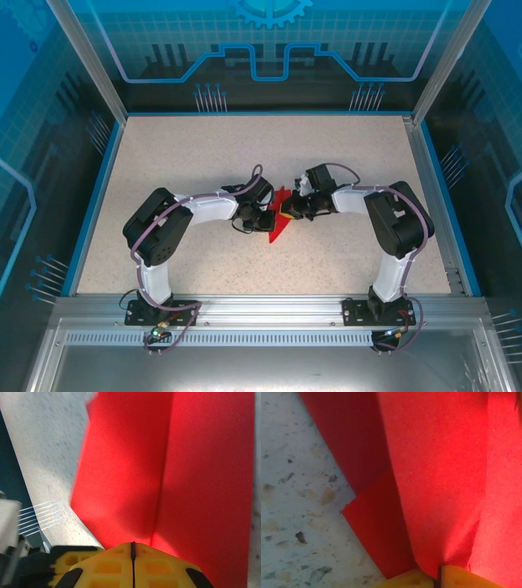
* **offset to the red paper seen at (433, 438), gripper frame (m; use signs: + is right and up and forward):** [-0.001, 0.048, 0.001]
